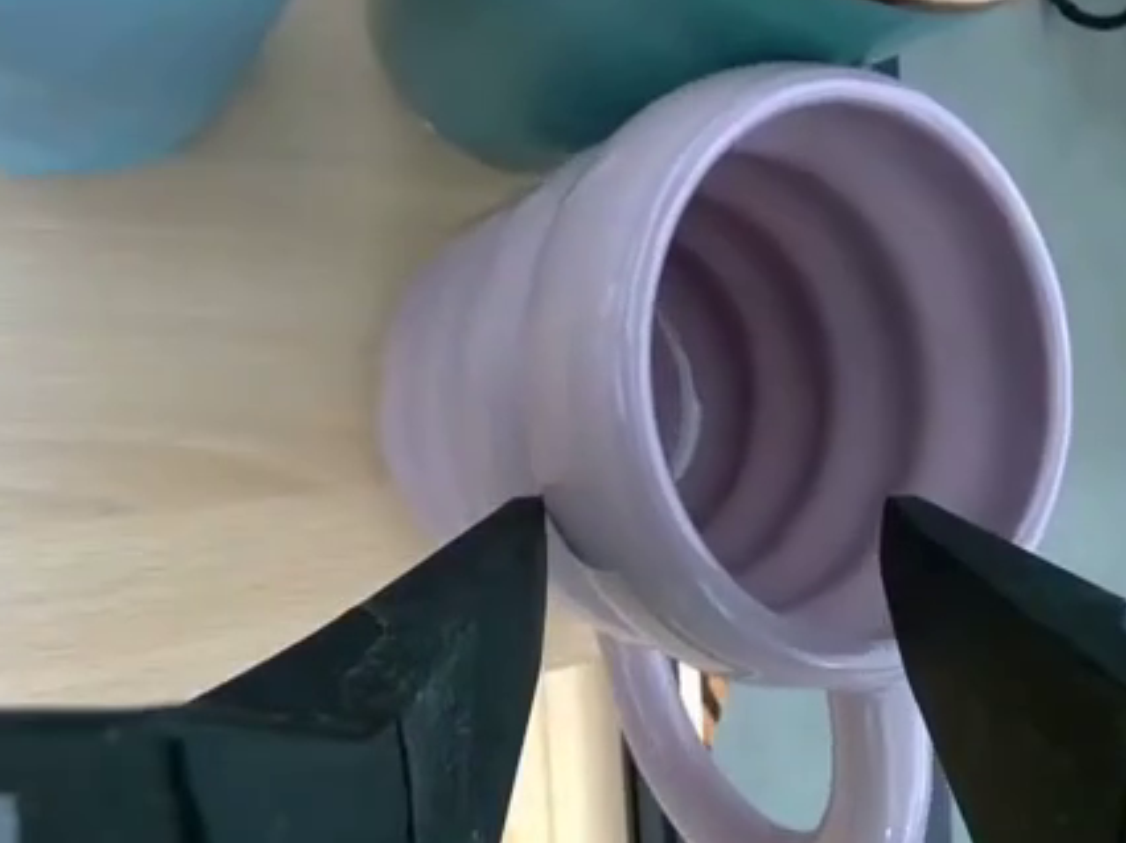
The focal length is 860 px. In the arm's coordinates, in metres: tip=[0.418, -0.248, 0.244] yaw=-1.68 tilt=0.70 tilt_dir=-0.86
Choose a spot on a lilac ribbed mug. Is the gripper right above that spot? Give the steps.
Lilac ribbed mug: at (730, 344)
Spot straight below the gripper: (471, 510)
Offset right in the image ≈ 0.035 m
Offset up in the image ≈ 0.034 m
Image right, in the arm's axes = (cos(yaw), sin(yaw)) = (cos(-1.68), sin(-1.68)) = (-0.109, -0.994)
Image up, in the arm's axes = (-sin(yaw), cos(yaw)) = (0.994, -0.109)
Move = offset right * image right + offset up * image up = 0.035 * (-0.109, -0.994) + 0.034 * (0.994, -0.109) = (0.030, -0.038) m
New position = tip + move = (0.418, -0.248) + (0.030, -0.038) = (0.448, -0.286) m
Length of the move = sqrt(0.030^2 + (-0.038)^2) = 0.048 m
Lined up (within 0.02 m)? 0.048 >= 0.02, so no
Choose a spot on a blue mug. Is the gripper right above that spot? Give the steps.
Blue mug: at (43, 27)
Spot straight below the gripper: (471, 510)
Offset right in the image ≈ -0.078 m
Offset up in the image ≈ 0.054 m
Image right, in the arm's axes = (cos(yaw), sin(yaw)) = (cos(-1.68), sin(-1.68)) = (-0.109, -0.994)
Image up, in the arm's axes = (-sin(yaw), cos(yaw)) = (0.994, -0.109)
Move = offset right * image right + offset up * image up = -0.078 * (-0.109, -0.994) + 0.054 * (0.994, -0.109) = (0.062, 0.072) m
New position = tip + move = (0.418, -0.248) + (0.062, 0.072) = (0.480, -0.176) m
Length of the move = sqrt(0.062^2 + 0.072^2) = 0.095 m
Lined up (within 0.02 m)? 0.095 >= 0.02, so no
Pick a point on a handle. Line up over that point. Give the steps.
Handle: at (881, 746)
Spot straight below the gripper: (471, 510)
Offset right in the image ≈ 0.034 m
Offset up in the image ≈ -0.034 m
Image right, in the arm's axes = (cos(yaw), sin(yaw)) = (cos(-1.68), sin(-1.68)) = (-0.109, -0.994)
Image up, in the arm's axes = (-sin(yaw), cos(yaw)) = (0.994, -0.109)
Move = offset right * image right + offset up * image up = 0.034 * (-0.109, -0.994) + (-0.034) * (0.994, -0.109) = (-0.038, -0.030) m
New position = tip + move = (0.418, -0.248) + (-0.038, -0.030) = (0.380, -0.278) m
Length of the move = sqrt((-0.038)^2 + (-0.030)^2) = 0.048 m
Already lined up (within 0.02 m)? 0.048 >= 0.02, so no
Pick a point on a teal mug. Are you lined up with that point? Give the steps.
Teal mug: at (559, 6)
Spot straight below the gripper: (471, 510)
Offset right in the image ≈ -0.016 m (measured in the arm's xy plane; from this camera angle, the point appears right of the landing spot)
Offset up in the image ≈ 0.077 m
Image right, in the arm's axes = (cos(yaw), sin(yaw)) = (cos(-1.68), sin(-1.68)) = (-0.109, -0.994)
Image up, in the arm's axes = (-sin(yaw), cos(yaw)) = (0.994, -0.109)
Move = offset right * image right + offset up * image up = -0.016 * (-0.109, -0.994) + 0.077 * (0.994, -0.109) = (0.078, 0.008) m
New position = tip + move = (0.418, -0.248) + (0.078, 0.008) = (0.496, -0.240) m
Length of the move = sqrt(0.078^2 + 0.008^2) = 0.078 m
Lined up (within 0.02 m)? 0.078 >= 0.02, so no
